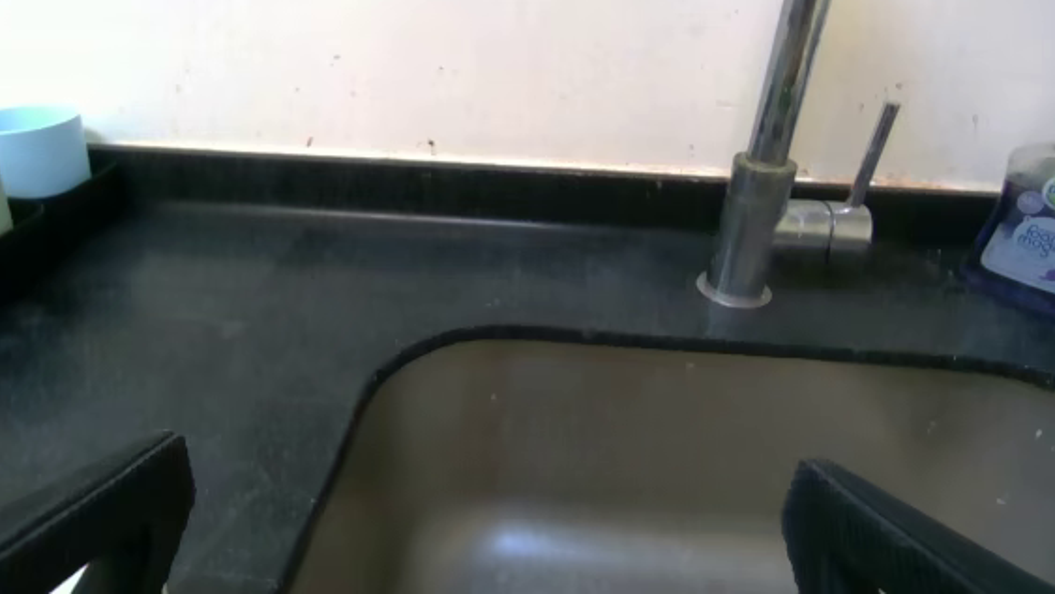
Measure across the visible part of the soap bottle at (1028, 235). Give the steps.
Real span ≈ 10.5 cm
Edge pixels: (1028, 147), (1028, 306)
Apparent span = 306 − 147 = 159 px
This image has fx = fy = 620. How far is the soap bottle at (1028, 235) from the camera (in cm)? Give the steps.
Distance = focal length × real span ÷ apparent span = 620 × 10.5 ÷ 159 = 40.9 cm
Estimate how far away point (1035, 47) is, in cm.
41.9
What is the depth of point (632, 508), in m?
0.288
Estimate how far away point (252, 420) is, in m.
0.311
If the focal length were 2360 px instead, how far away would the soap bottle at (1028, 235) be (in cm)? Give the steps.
Distance = focal length × real span ÷ apparent span = 2360 × 10.5 ÷ 159 = 155.8 cm
